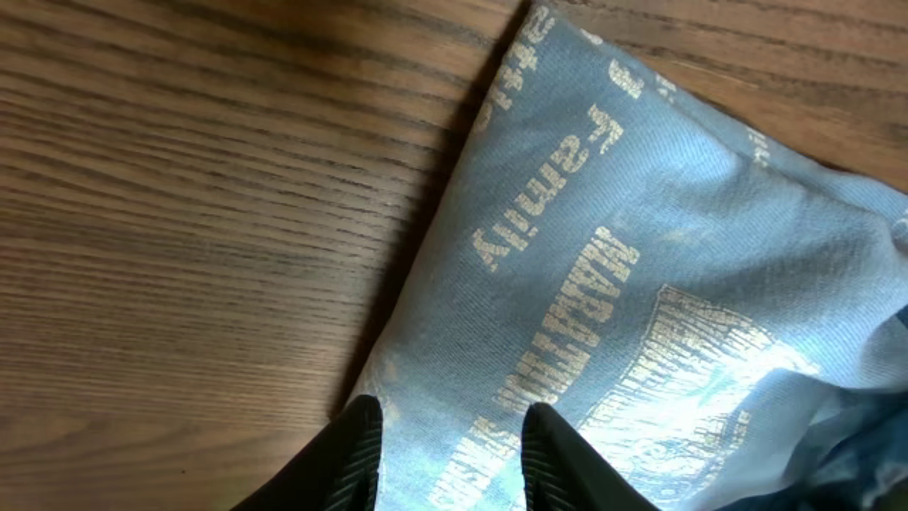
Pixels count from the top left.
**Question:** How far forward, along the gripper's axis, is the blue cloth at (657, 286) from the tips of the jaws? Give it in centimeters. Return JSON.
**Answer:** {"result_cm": 2.7}

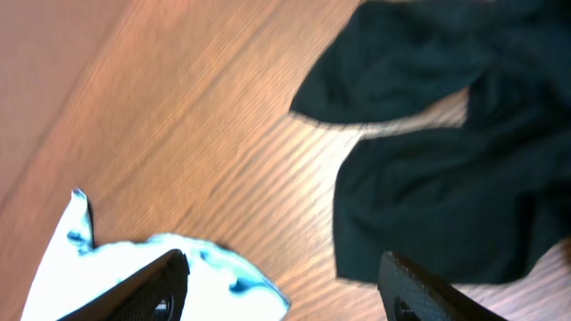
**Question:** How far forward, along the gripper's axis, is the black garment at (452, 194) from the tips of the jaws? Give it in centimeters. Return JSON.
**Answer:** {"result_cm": 9.7}

